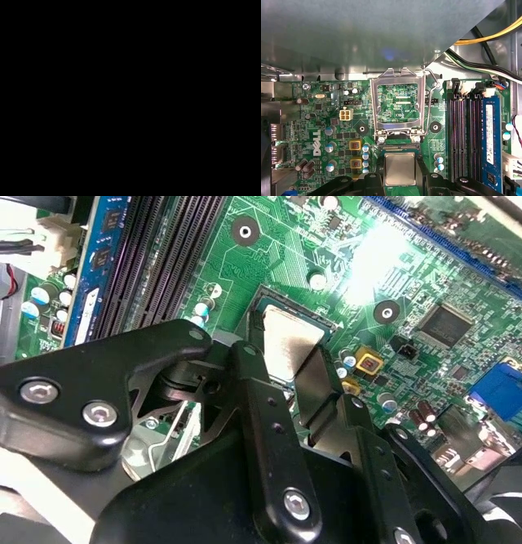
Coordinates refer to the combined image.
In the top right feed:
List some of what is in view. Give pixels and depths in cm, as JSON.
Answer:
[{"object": "cpu", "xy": [400, 168], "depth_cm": 15.6}, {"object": "blue memory stick", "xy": [490, 138], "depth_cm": 14.6}]

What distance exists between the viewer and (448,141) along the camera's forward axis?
167mm

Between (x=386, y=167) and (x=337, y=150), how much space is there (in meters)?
0.05

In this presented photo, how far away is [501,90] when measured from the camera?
168 mm

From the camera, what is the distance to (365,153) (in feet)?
0.52

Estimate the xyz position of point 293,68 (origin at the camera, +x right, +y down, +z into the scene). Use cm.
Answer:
(-8.9, -2.8, 14.4)

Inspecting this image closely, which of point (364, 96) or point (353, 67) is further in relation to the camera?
point (364, 96)

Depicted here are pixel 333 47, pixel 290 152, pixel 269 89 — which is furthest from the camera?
pixel 290 152

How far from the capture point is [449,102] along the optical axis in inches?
6.48

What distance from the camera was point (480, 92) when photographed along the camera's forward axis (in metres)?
0.15

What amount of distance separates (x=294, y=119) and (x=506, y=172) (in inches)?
8.18

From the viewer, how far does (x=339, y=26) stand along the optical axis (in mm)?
63

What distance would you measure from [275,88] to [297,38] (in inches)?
3.41

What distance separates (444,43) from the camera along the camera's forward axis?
0.09m

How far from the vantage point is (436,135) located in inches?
6.58

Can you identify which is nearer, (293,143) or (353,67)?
(353,67)

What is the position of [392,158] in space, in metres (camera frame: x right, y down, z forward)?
(0.001, 0.057, 0.156)

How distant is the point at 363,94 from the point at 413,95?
5.1 centimetres
